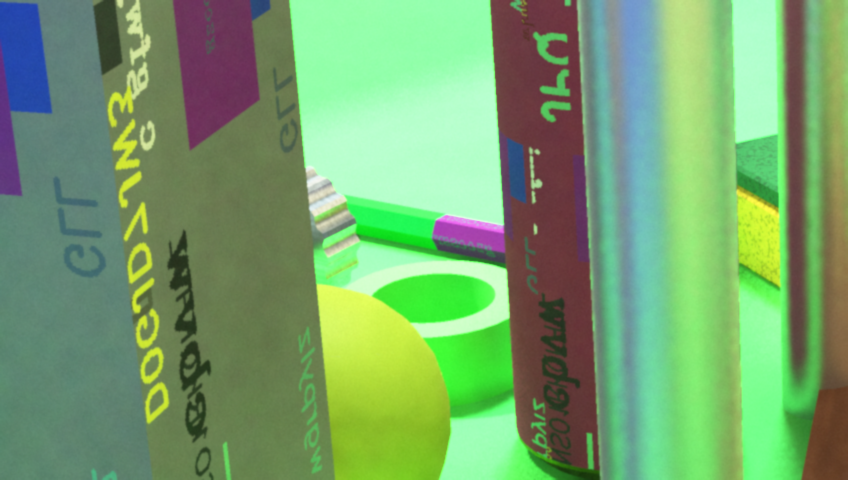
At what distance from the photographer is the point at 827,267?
21.53 inches

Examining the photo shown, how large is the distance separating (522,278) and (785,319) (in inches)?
2.74

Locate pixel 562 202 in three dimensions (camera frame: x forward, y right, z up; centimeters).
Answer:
(51.4, 3.0, 0.8)

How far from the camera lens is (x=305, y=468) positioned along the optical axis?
0.453m

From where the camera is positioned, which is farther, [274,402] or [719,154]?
[274,402]

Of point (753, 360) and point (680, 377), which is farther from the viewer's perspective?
point (753, 360)

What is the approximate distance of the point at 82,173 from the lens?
378 millimetres

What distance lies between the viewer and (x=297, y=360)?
44.6cm

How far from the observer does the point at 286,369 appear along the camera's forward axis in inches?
17.39

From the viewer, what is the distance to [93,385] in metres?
0.393

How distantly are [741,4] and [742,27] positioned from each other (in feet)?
0.098

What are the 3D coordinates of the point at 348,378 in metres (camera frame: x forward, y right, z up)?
(0.486, -0.015, -0.028)

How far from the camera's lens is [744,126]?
76.1cm

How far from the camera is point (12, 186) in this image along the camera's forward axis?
384mm

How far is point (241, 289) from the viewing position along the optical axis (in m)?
0.422

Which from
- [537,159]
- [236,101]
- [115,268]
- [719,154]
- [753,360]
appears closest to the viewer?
[719,154]

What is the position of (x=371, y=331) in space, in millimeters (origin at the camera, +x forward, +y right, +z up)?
(496, -11, -19)

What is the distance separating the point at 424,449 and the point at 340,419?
0.074 feet

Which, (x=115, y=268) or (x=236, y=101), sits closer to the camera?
(x=115, y=268)

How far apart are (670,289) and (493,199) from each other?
41.4 centimetres

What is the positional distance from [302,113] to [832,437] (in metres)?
0.314

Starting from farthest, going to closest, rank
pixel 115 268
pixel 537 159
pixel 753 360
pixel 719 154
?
pixel 753 360, pixel 537 159, pixel 115 268, pixel 719 154
